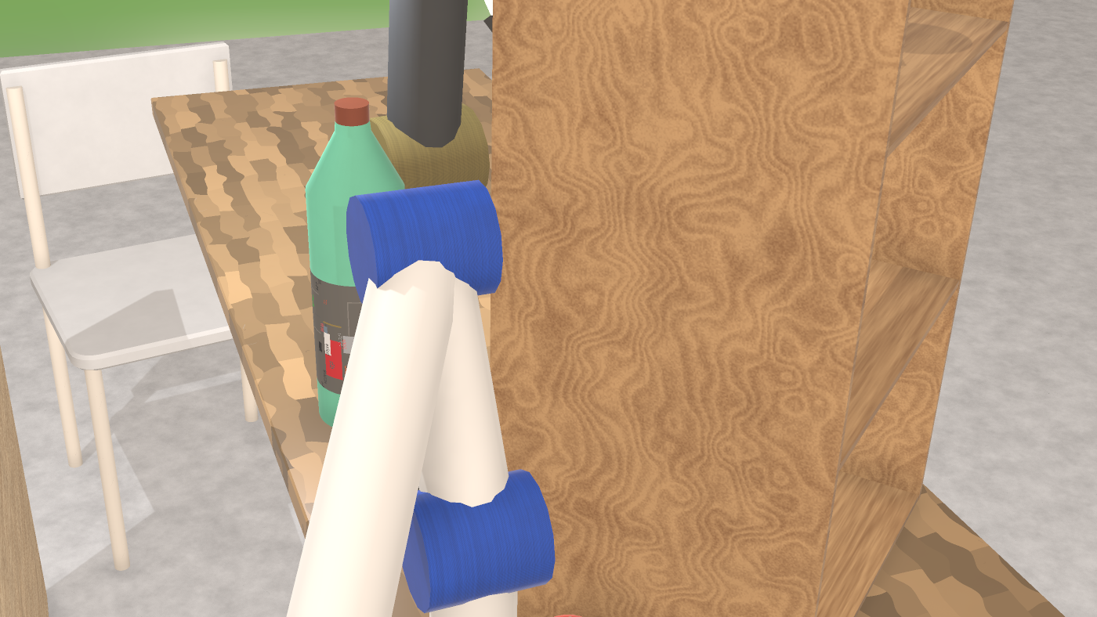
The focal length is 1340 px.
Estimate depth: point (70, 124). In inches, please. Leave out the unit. 98.7
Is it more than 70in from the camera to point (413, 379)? No
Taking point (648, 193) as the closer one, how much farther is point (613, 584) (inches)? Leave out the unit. 5.8
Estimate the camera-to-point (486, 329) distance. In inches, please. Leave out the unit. 57.4
